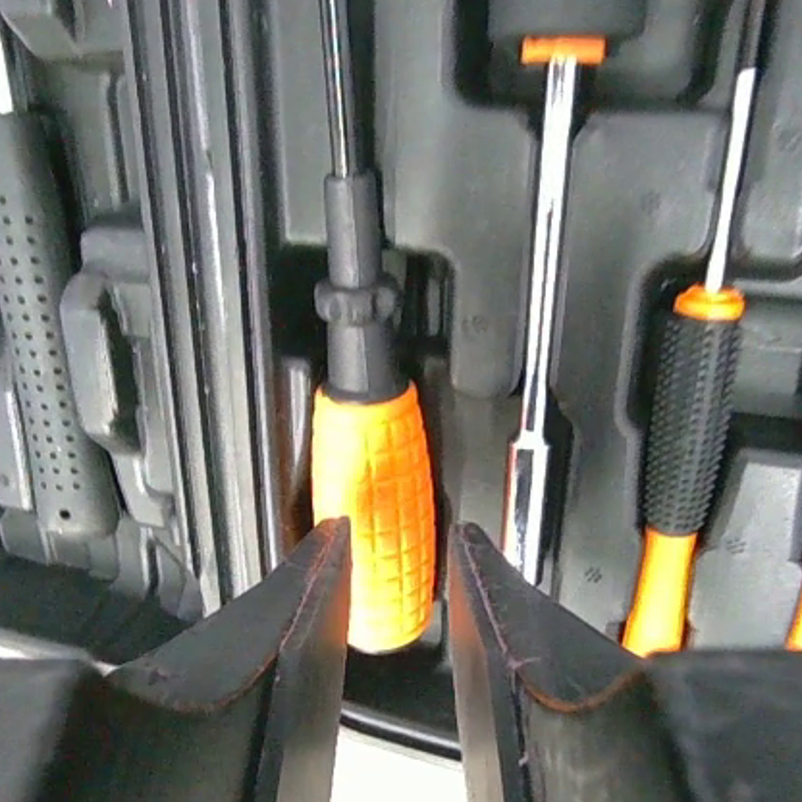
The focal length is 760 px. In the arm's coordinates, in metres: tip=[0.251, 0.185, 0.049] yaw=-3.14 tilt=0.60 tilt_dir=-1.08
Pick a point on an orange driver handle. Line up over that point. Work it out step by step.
Orange driver handle: pixel (374, 513)
Spot straight below the gripper: (406, 522)
Error right in the picture ~ -0.006 m
Error up in the picture ~ 0.002 m
Picture right, in the arm's axes = (cos(yaw), sin(yaw)) = (cos(-3.14), sin(-3.14)) = (-1.000, -0.002)
Picture up, in the arm's axes = (-sin(yaw), cos(yaw)) = (0.002, -1.000)
Move = error right * picture right + error up * picture up = -0.006 * (-1.000, -0.002) + 0.002 * (0.002, -1.000) = (0.006, -0.002) m
Target = tip + move = (0.251, 0.185) + (0.006, -0.002) = (0.257, 0.183) m
Distance to move = sqrt(0.006**2 + (-0.002)**2) = 0.006 m
Already lined up (within 0.02 m)? 0.006 < 0.02, so yes
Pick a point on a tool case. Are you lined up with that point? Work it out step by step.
Tool case: pixel (612, 186)
Spot straight below the gripper: (406, 522)
Error right in the picture ~ 0.035 m
Error up in the picture ~ 0.065 m
Picture right, in the arm's axes = (cos(yaw), sin(yaw)) = (cos(-3.14), sin(-3.14)) = (-1.000, -0.002)
Picture up, in the arm's axes = (-sin(yaw), cos(yaw)) = (0.002, -1.000)
Move = error right * picture right + error up * picture up = 0.035 * (-1.000, -0.002) + 0.065 * (0.002, -1.000) = (-0.035, -0.065) m
Target = tip + move = (0.251, 0.185) + (-0.035, -0.065) = (0.216, 0.120) m
Distance to move = sqrt((-0.035)**2 + (-0.065)**2) = 0.074 m
Lined up (within 0.02 m)? 0.074 >= 0.02, so no
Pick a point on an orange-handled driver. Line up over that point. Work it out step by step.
Orange-handled driver: pixel (371, 467)
Spot straight below the gripper: (406, 522)
Error right in the picture ~ -0.006 m
Error up in the picture ~ 0.012 m
Picture right, in the arm's axes = (cos(yaw), sin(yaw)) = (cos(-3.14), sin(-3.14)) = (-1.000, -0.002)
Picture up, in the arm's axes = (-sin(yaw), cos(yaw)) = (0.002, -1.000)
Move = error right * picture right + error up * picture up = -0.006 * (-1.000, -0.002) + 0.012 * (0.002, -1.000) = (0.006, -0.012) m
Target = tip + move = (0.251, 0.185) + (0.006, -0.012) = (0.257, 0.173) m
Distance to move = sqrt(0.006**2 + (-0.012)**2) = 0.013 m
Already lined up (within 0.02 m)? 0.013 < 0.02, so yes
